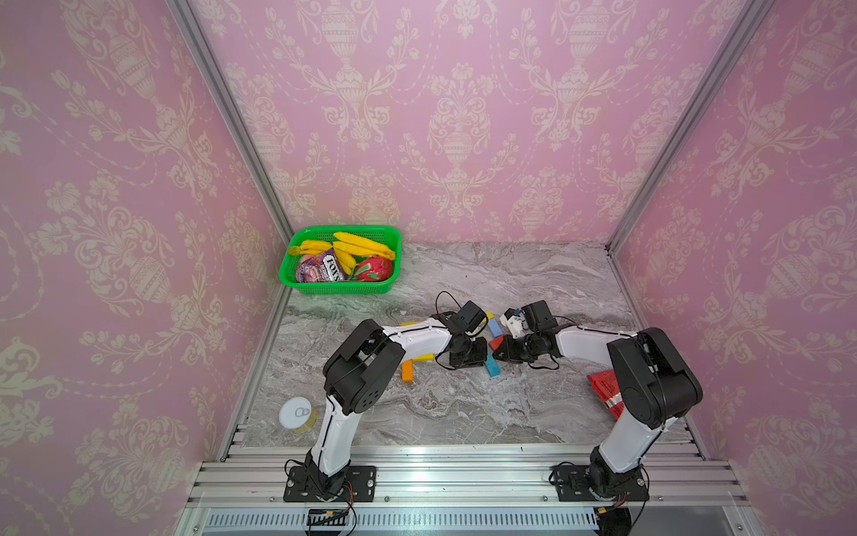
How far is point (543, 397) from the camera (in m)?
0.886
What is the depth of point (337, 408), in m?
0.554
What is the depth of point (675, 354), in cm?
51.3
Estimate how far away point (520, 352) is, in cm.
84.8
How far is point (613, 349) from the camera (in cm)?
52.0
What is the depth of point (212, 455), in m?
0.827
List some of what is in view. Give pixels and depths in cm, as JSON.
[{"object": "aluminium mounting rail", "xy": [510, 491], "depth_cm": 74.7}, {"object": "red dragon fruit toy", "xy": [368, 270], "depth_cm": 105.3}, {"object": "purple snack packet", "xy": [324, 266], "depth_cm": 107.1}, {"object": "green plastic basket", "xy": [318, 259], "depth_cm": 107.2}, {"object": "yellow banana bunch", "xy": [345, 246], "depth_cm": 110.4}]
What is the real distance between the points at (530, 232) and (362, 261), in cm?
61.2
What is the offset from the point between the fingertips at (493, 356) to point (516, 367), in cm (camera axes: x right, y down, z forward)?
6.3, 2.8, -1.5
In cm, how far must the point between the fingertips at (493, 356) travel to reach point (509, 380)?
7.8
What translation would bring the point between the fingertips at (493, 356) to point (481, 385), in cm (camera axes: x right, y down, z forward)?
-4.1, 6.6, -4.9
